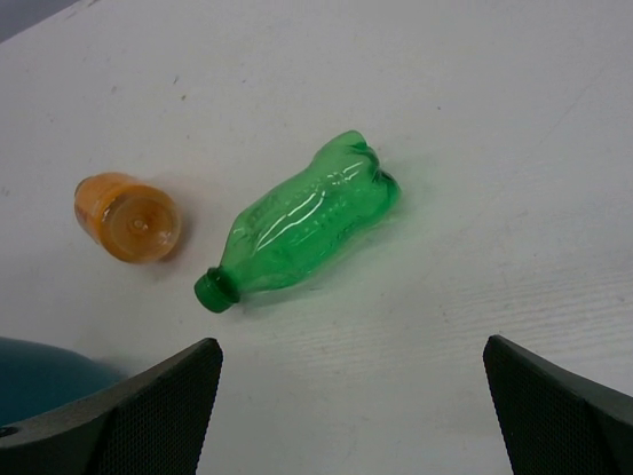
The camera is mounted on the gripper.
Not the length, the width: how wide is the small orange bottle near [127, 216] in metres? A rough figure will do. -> Around 0.06 m.
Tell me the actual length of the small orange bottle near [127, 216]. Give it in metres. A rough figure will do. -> Around 0.09 m.
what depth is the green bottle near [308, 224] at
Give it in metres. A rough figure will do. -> Around 0.29 m.
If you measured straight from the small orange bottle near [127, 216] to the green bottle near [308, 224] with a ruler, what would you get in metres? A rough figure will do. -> Around 0.15 m.
